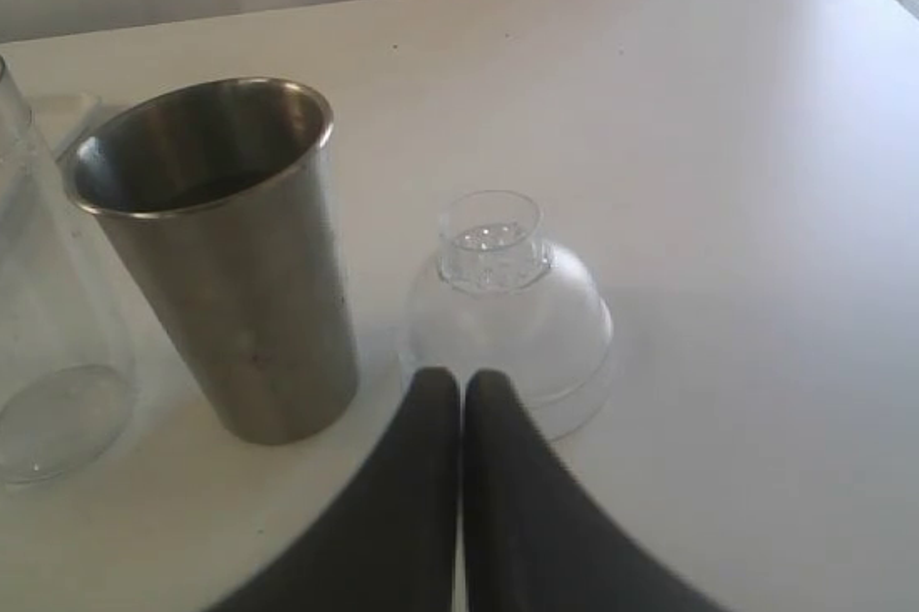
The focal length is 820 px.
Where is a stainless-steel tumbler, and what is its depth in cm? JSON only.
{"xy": [202, 182], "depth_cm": 31.9}
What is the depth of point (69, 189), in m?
0.265
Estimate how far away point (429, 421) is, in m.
0.099
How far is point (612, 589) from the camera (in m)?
0.067
